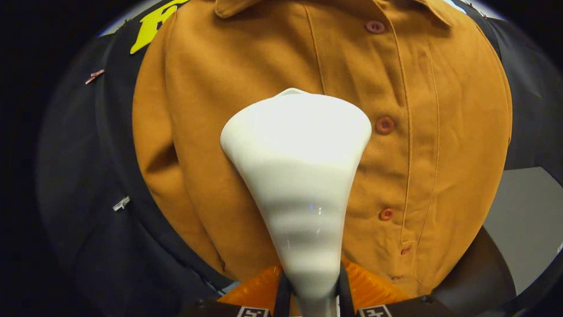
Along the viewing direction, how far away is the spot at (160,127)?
14.8 cm

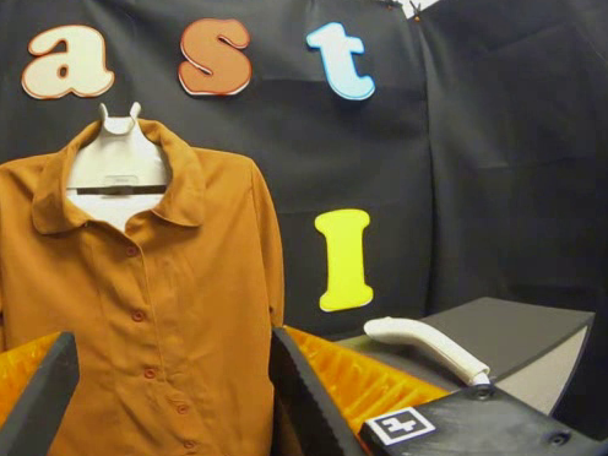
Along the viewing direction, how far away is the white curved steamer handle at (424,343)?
58.4 cm

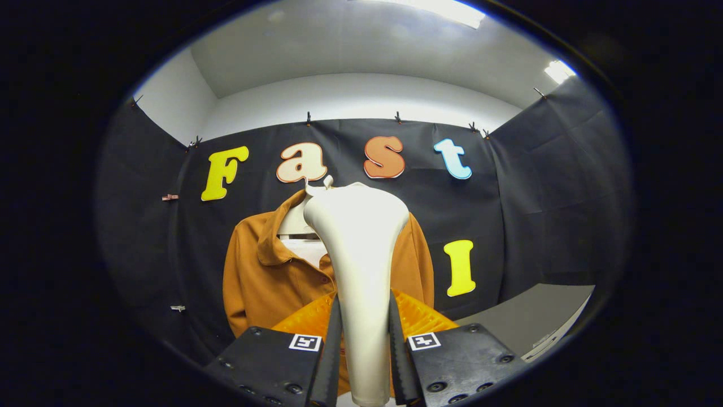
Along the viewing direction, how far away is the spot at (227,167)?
71.6 cm

